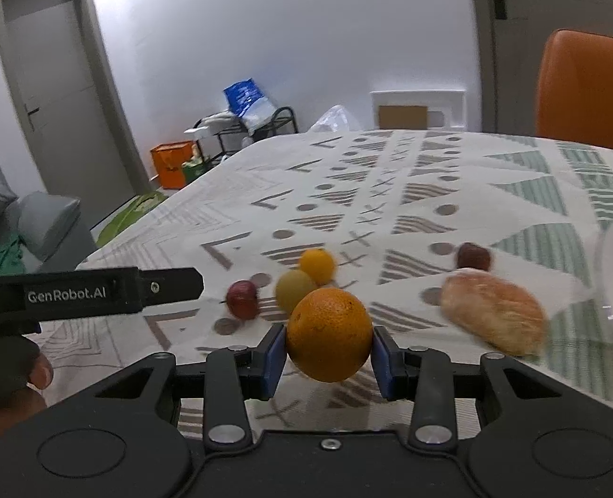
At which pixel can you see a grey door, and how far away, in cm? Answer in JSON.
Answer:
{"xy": [61, 92], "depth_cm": 188.9}

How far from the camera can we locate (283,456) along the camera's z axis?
52 millimetres

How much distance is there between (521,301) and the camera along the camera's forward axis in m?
0.165

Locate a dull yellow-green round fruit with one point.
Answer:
(295,288)

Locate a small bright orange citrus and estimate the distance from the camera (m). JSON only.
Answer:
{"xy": [317, 265], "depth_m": 0.233}

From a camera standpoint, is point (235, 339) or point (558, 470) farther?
point (235, 339)

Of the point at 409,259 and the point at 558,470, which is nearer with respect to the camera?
the point at 558,470

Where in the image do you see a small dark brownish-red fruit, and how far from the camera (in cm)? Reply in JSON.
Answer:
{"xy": [473, 255], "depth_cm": 20.6}

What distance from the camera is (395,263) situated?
23.9 cm

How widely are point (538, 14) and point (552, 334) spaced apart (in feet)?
5.154

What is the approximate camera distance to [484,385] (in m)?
0.077

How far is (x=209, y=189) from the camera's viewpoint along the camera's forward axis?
0.433 metres

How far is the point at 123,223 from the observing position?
2.284 meters

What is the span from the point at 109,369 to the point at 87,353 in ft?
0.112

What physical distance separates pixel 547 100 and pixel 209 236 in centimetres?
57.6

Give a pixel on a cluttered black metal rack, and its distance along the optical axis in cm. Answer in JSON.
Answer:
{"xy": [250, 125], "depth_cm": 179.3}

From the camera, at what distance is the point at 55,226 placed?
123.8 cm

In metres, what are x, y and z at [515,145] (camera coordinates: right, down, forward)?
(0.252, -0.127, 0.362)

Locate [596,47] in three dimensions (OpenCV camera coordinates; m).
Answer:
(0.557, -0.398, 0.424)

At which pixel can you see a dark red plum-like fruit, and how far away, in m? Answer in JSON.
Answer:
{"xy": [243, 298], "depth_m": 0.222}

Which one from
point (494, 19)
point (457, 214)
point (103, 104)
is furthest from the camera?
point (103, 104)

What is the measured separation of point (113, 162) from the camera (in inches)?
95.14

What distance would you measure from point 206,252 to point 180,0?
2231mm
